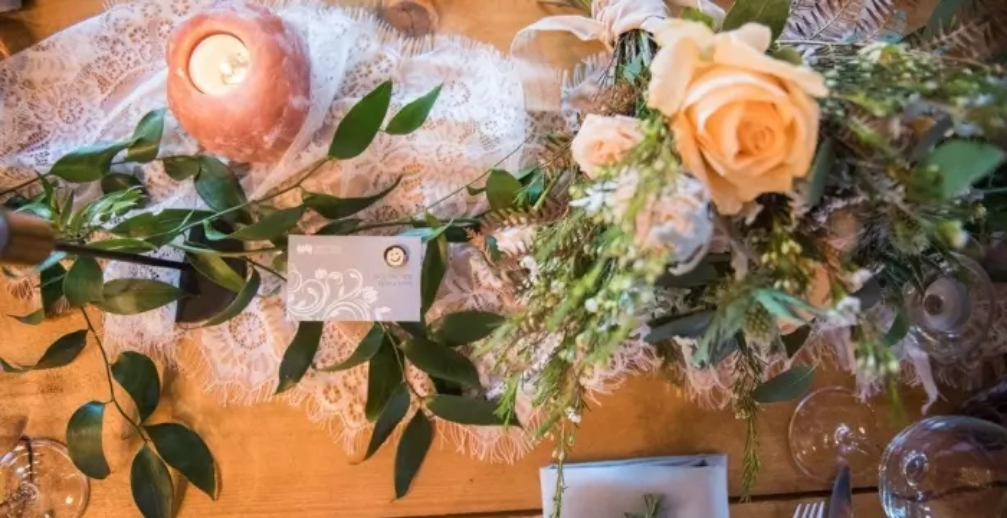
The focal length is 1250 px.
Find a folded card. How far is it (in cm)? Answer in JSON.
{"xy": [354, 278], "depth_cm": 76.9}
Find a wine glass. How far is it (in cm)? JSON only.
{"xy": [951, 310], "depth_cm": 82.3}
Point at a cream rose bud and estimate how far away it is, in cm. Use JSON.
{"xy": [735, 110], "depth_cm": 59.3}
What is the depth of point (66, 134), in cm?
84.5
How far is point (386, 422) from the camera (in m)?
0.819
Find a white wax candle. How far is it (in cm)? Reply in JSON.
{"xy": [219, 64], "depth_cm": 78.4}
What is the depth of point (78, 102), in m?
0.847
